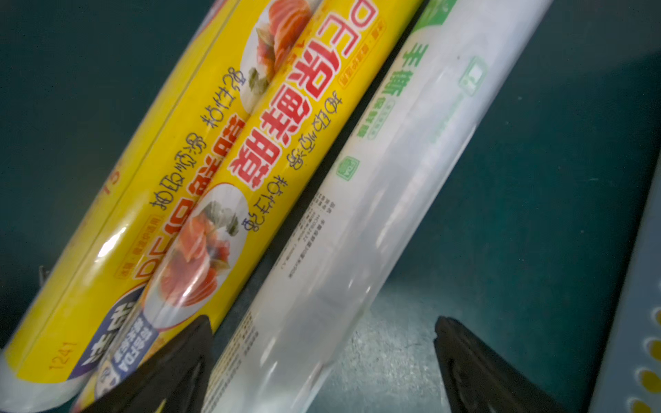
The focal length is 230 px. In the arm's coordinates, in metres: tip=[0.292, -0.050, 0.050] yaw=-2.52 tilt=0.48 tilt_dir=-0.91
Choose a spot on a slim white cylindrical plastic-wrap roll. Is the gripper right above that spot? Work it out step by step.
Slim white cylindrical plastic-wrap roll: at (400, 154)
Where the gripper would land: (326, 330)
Offset right in the picture ≈ 0.029 m
Offset up in the picture ≈ 0.068 m
Picture right, in the arm's axes = (cos(yaw), sin(yaw)) = (cos(-2.52), sin(-2.52)) = (-0.813, -0.582)
Picture up, in the arm's axes = (-sin(yaw), cos(yaw)) = (0.582, -0.813)
Move = offset right × picture right + offset up × picture up = 0.029 × (-0.813, -0.582) + 0.068 × (0.582, -0.813) = (0.016, -0.072) m
New position = tip + move = (0.292, -0.050) + (0.016, -0.072) = (0.308, -0.122) m
Distance to move = √(0.016² + (-0.072)²) = 0.074 m
Lined up (within 0.02 m)? 0.074 ≥ 0.02, so no
